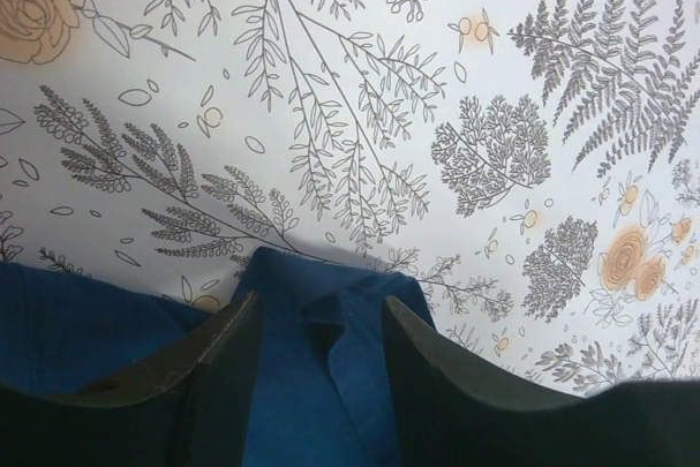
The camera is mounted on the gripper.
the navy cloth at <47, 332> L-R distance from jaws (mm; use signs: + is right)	-80
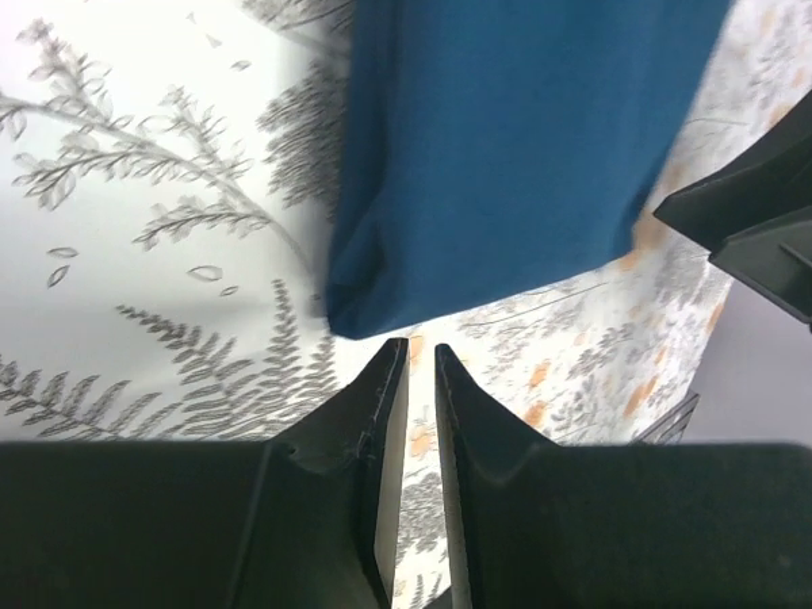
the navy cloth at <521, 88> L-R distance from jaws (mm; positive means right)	31
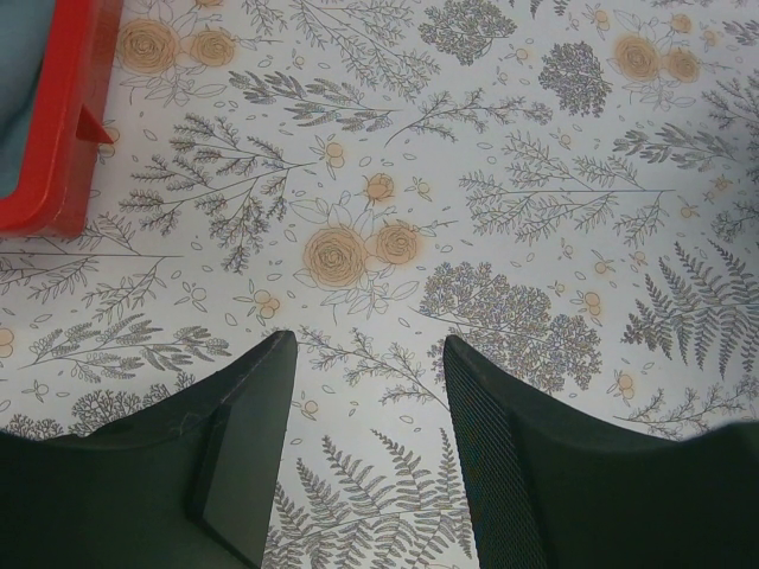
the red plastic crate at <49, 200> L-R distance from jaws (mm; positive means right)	-137
